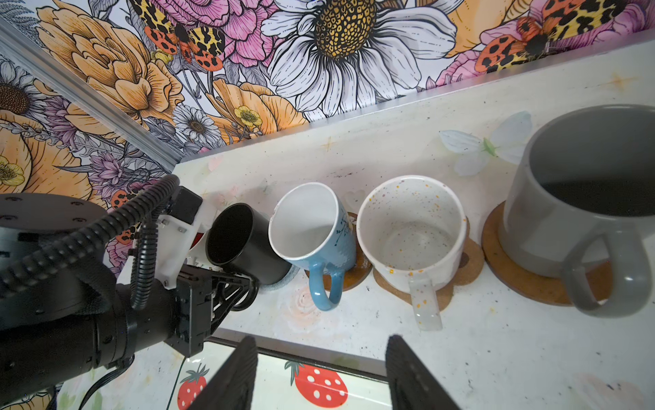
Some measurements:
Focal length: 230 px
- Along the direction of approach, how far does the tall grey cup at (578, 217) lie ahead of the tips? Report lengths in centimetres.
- That'd be 5.6cm.
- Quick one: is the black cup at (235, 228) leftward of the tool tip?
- Yep
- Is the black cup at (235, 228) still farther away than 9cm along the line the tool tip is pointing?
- Yep
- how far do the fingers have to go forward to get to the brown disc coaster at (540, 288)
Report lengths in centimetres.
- The brown disc coaster at (540, 288) is 10.0cm ahead.
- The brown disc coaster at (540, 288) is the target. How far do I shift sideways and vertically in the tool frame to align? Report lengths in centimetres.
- The gripper should go 20.8cm right and 6.5cm down.
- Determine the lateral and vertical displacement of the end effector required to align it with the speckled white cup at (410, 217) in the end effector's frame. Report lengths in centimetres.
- You'd move 10.8cm right and 3.3cm down.
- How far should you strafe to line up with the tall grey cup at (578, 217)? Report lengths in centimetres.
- Approximately 15.2cm right.
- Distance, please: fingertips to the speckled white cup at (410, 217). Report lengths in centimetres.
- 20.9cm.
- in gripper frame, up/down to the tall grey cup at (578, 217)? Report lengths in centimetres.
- 2.7cm up in the wrist view.
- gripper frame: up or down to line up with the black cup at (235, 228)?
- Shift down.
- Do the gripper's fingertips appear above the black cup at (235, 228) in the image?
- Nope.
